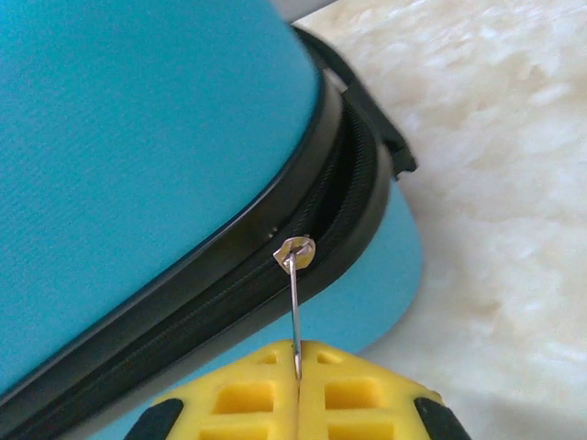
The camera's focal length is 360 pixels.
[request] Answer this for the image: the point at column 16, row 112 closer to the camera than the point at column 519, row 363? Answer yes or no.
[reply] yes
[request] Answer this for the image: the point at column 506, row 420 closer to the camera than the point at column 45, row 208? Answer yes or no.
[reply] no
[request] Answer this for the image: the point at column 468, row 170 closer to the camera than the point at column 82, row 32? Answer yes or no.
[reply] no
[request] What is the depth value of the point at column 70, row 411? Roughly is fine. Answer in a sentence.
[reply] Its depth is about 11 cm.
[request] How far is the point at column 506, row 420 from the point at column 82, row 32? Roughly is fine. Tell me briefly.
[reply] Best guess: 19 cm.
